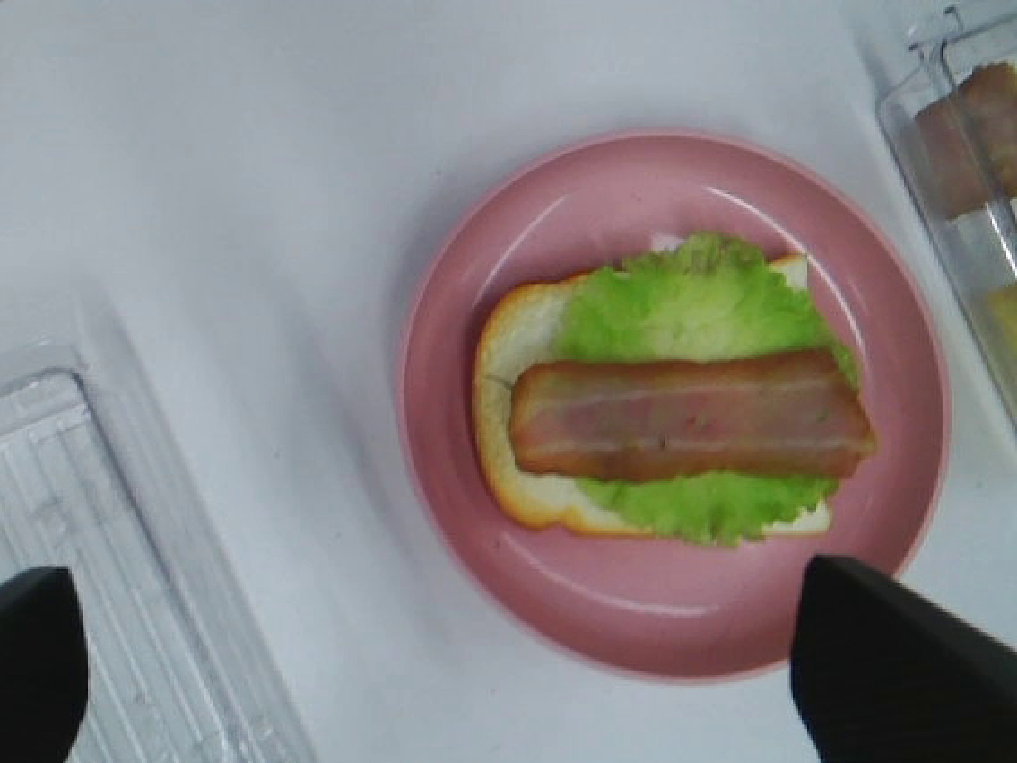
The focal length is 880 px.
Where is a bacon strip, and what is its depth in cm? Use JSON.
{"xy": [779, 413], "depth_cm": 33.1}
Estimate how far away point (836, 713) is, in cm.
11.1
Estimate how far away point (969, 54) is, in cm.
34.8
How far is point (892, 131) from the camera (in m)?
0.37
